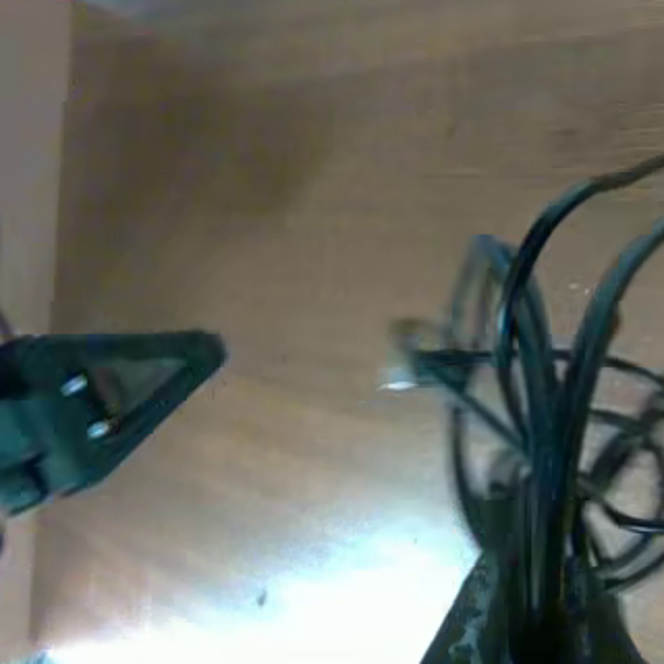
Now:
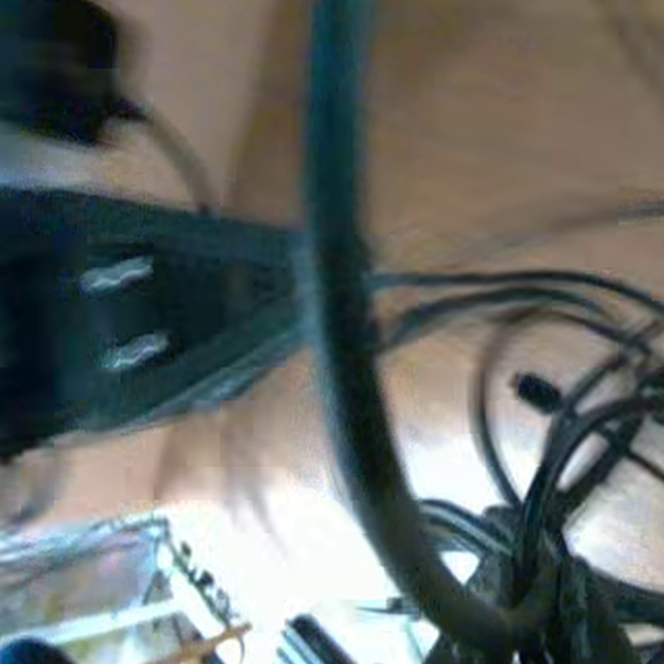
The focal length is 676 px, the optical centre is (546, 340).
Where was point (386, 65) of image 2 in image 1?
[175, 157]
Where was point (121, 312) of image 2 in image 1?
moved
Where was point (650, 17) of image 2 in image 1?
[379, 66]
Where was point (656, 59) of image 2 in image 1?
[391, 99]
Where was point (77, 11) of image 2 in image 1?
moved
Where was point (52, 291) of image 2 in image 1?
moved
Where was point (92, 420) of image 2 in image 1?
moved
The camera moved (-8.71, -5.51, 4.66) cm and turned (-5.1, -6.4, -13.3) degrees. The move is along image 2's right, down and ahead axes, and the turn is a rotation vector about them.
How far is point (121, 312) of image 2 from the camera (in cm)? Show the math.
Same point in image 1: it moved, so can't triangulate
Estimated depth ≈ 17.9 cm
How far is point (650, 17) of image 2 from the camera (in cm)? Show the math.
Same point in image 1: (379, 66)
Lens distortion: small
Without the rotation = (379, 66) rotated by (5.1, 6.4, 13.3) degrees = (527, -25)
Shift in x = 527 - 650 = -123 px
Pixels from centre = 527 - 546 = -19 px
Depth = (focal length × move right - pixels from centre × move ahead) / shift = (676 × (-8.71) - (-19) × 4.66) / (-123) = (-5887.96 - (-88.54)) / (-123) = -5799.42 / (-123) = 47.1 cm
